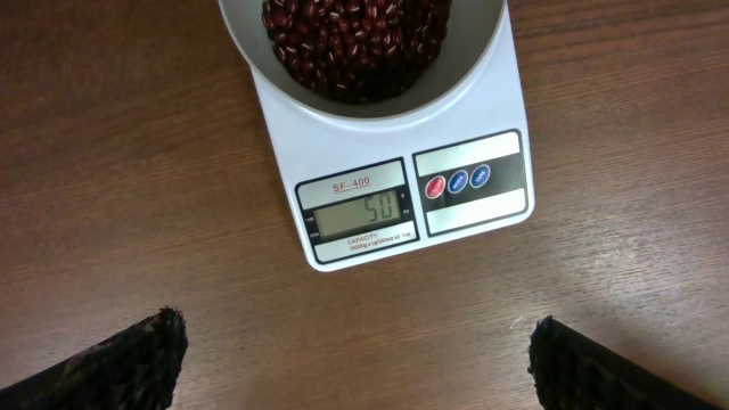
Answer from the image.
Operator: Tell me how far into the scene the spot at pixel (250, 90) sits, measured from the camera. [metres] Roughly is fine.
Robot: Around 0.23 metres.
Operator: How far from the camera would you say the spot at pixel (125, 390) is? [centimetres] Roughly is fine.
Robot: It's about 8 centimetres away.
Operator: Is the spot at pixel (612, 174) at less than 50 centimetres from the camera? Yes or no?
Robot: Yes
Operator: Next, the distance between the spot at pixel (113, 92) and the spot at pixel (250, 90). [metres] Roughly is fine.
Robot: ~0.09 metres
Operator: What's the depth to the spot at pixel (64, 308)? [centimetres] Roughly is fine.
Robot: The depth is 25 centimetres.
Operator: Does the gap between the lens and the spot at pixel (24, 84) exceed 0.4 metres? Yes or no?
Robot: No
